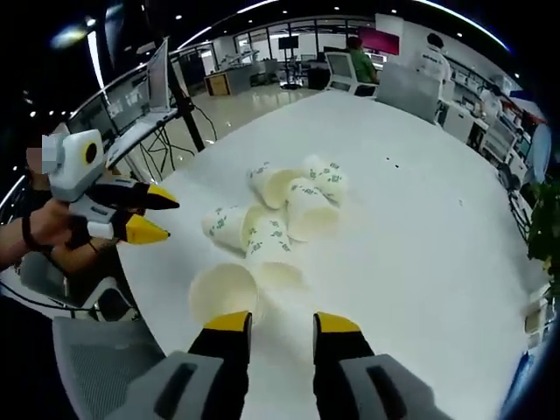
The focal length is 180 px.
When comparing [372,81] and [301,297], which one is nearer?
[301,297]

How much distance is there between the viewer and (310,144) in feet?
1.486

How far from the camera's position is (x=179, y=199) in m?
0.382

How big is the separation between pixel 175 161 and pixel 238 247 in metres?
2.385

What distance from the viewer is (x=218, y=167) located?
0.437 meters

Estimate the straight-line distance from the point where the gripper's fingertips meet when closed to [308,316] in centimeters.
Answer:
11.3

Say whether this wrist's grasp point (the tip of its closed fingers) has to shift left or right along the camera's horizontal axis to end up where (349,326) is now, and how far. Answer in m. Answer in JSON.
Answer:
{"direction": "right", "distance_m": 0.026}

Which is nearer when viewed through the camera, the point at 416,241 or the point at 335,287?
the point at 335,287

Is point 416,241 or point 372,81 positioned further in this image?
point 372,81

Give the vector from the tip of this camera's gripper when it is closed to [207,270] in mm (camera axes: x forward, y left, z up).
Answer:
(51, 88, 7)

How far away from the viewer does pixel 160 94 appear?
0.363 m

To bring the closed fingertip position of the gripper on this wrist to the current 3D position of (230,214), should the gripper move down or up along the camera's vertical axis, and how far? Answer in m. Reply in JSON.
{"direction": "up", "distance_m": 0.069}

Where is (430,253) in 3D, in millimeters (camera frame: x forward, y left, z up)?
(240, -260, -50)

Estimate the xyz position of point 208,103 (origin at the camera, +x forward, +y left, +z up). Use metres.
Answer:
(3.561, 1.788, 2.999)

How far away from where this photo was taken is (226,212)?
0.845 ft

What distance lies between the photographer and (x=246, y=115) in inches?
99.94

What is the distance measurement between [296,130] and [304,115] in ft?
0.468

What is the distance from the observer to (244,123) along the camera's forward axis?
235.3 cm

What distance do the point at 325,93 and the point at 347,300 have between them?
1034 millimetres

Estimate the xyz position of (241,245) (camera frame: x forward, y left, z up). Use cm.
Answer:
(24.8, 5.5, -2.8)

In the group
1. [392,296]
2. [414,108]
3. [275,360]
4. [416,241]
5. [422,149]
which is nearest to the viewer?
[275,360]

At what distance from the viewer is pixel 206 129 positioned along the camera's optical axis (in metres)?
2.458

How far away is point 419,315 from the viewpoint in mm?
187

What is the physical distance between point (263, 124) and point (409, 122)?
2.032 ft

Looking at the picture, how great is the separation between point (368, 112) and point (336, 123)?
24.1cm

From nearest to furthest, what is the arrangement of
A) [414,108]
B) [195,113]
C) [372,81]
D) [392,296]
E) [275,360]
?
[275,360] → [392,296] → [414,108] → [372,81] → [195,113]

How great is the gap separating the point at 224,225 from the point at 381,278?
0.794 feet
